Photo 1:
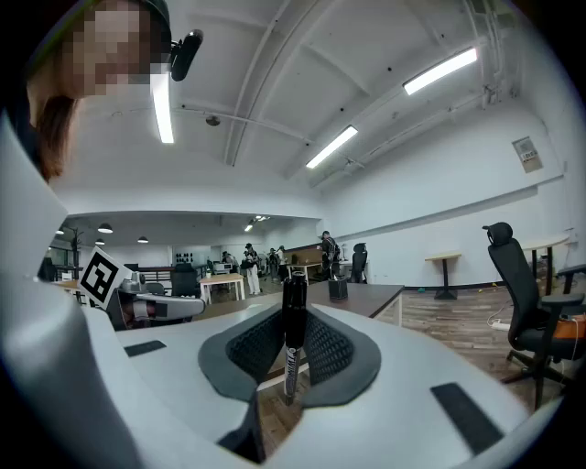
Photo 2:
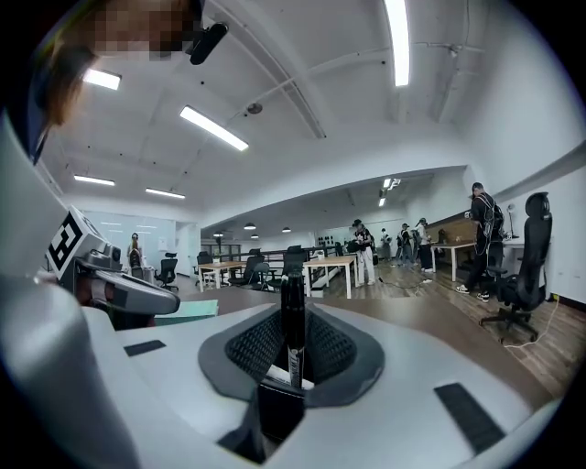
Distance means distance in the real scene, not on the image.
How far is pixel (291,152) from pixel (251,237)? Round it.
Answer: 11 feet
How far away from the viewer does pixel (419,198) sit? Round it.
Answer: 13 feet
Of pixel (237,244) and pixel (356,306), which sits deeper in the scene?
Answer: pixel (237,244)
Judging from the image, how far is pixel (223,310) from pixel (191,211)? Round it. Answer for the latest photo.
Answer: 20 feet
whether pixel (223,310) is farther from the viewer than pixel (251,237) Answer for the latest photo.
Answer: no
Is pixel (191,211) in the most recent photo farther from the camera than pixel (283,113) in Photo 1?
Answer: yes
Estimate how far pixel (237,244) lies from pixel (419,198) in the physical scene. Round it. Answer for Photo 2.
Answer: 24 feet
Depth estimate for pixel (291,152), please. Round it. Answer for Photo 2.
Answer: 10 feet
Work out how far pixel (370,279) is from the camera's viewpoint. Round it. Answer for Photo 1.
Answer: 10 feet
